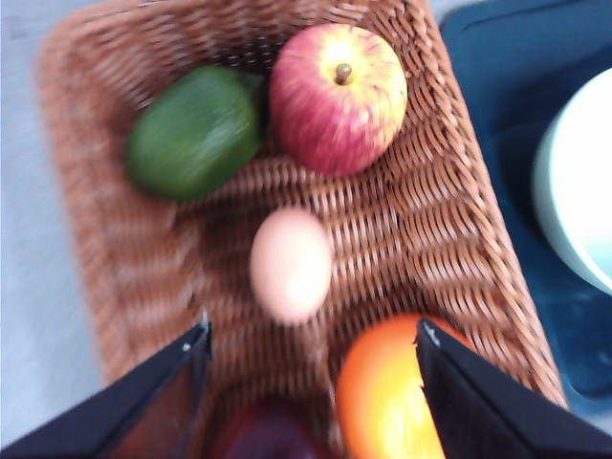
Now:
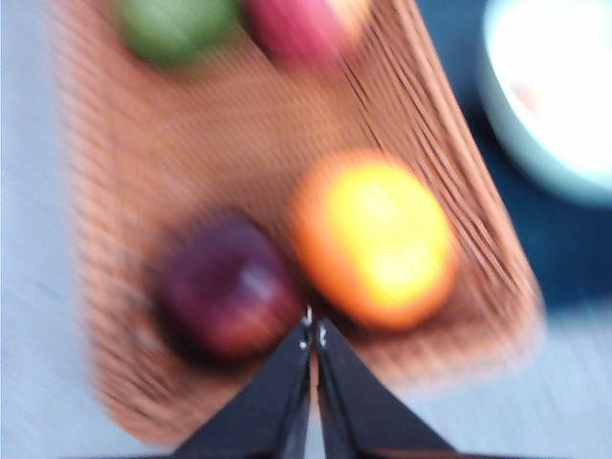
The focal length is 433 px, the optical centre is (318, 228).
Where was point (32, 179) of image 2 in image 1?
[54, 320]
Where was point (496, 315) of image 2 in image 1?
out of view
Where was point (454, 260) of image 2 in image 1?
hidden
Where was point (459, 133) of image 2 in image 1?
[510, 286]
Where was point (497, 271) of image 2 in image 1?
hidden
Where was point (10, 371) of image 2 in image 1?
out of view
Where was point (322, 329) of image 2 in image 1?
on the gripper
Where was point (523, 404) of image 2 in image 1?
out of view
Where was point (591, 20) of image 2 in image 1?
out of view
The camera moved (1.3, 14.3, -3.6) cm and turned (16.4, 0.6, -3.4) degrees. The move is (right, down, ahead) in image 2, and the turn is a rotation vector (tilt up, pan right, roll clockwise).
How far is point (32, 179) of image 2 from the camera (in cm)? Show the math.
In image 1: (54, 320)
Lens distortion: small
Corrected for the turn = (54, 320) rotated by (-16.4, -0.6, 3.4) degrees = (10, 444)
Parallax in y = 444 − 179 = 265 px
Pixels from centre = 444 − 228 = 216 px
Depth = (focal length × move down − pixels from centre × move ahead) ÷ parallax = (433 × 14.3 − 216 × (-3.6)) ÷ 265 = (6191.9 − (-777.6)) ÷ 265 = 6969.5 ÷ 265 = 26.3 cm
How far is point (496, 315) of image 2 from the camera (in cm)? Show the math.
In image 1: out of view, so can't triangulate
Depth ≈ 20.6 cm
